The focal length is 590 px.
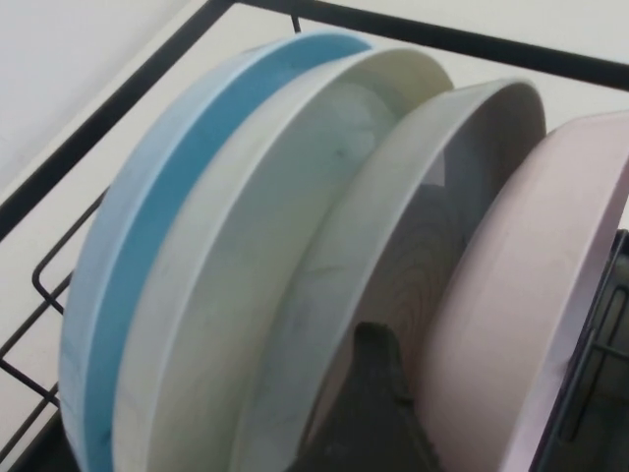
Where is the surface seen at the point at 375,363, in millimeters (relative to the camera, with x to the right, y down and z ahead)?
(11, 19, 94)

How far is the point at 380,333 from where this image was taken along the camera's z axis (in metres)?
0.108

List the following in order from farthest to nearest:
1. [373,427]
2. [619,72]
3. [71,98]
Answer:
[71,98] → [619,72] → [373,427]

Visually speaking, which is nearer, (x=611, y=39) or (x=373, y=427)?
(x=373, y=427)

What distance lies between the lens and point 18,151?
47.3 centimetres

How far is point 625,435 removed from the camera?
262 mm

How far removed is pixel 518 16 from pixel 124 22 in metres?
0.326

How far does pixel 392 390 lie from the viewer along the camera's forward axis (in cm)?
8.5

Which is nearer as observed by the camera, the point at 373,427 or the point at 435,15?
the point at 373,427

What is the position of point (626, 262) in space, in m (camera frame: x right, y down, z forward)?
(0.162, 0.009, 0.306)

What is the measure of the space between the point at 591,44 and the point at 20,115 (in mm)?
422

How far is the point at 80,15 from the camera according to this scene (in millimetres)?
488

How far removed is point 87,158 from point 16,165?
57 millimetres

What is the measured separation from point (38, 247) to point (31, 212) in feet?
0.124

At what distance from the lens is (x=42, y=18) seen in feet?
1.517

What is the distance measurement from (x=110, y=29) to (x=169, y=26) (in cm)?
5.9

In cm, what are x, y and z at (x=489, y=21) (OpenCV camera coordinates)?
(13.6, -16.7, 45.0)

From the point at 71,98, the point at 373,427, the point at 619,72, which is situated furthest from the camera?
the point at 71,98

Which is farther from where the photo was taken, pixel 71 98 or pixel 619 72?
pixel 71 98

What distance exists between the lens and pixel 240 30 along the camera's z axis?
0.521 meters

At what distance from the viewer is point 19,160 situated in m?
0.476

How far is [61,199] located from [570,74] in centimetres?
36.8

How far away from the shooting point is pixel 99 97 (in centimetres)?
51.6
